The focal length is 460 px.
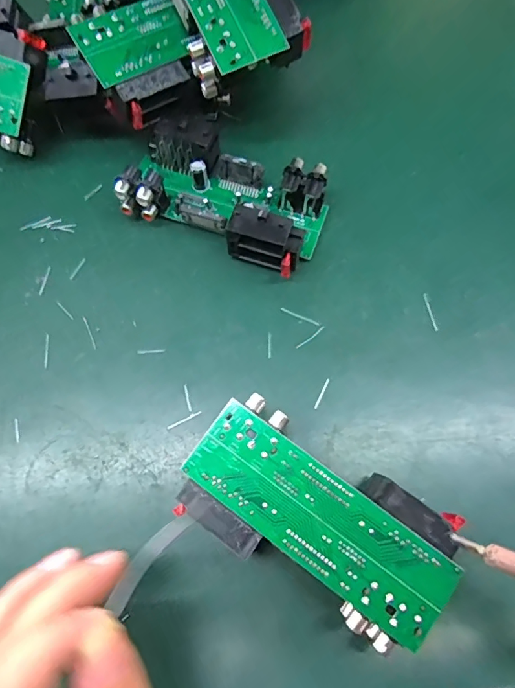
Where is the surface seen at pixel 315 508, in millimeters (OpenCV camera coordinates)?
(26, 73, 203)

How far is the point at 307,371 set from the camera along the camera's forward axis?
0.850ft

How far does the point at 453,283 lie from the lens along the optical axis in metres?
0.278

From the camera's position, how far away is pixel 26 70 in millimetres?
266

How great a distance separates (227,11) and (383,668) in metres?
0.336

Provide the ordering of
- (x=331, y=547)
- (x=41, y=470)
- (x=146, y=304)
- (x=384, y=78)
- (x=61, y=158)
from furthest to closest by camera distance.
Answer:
(x=384, y=78), (x=61, y=158), (x=146, y=304), (x=41, y=470), (x=331, y=547)

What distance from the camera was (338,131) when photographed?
32.2 centimetres

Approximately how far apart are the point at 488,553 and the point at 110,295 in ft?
0.752

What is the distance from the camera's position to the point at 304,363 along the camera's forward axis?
261 mm

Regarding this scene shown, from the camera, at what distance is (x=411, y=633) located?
19.1cm

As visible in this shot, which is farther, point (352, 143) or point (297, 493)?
point (352, 143)

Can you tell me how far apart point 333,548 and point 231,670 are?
0.077 metres

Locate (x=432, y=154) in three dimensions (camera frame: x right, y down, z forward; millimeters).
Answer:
(119, -128, 312)

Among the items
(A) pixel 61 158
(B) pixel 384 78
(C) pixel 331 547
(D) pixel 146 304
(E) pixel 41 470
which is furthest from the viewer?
(B) pixel 384 78

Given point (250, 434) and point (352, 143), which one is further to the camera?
point (352, 143)

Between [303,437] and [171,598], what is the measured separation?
10.2 centimetres

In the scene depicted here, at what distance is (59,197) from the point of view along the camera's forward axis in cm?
29.6

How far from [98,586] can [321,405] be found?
5.45 inches

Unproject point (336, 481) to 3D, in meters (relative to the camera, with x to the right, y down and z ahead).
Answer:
(0.035, 0.062, 0.206)

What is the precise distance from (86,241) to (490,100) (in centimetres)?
28.9

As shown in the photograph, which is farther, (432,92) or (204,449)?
(432,92)

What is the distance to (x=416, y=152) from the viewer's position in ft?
1.029

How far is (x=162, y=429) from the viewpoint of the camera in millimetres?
247
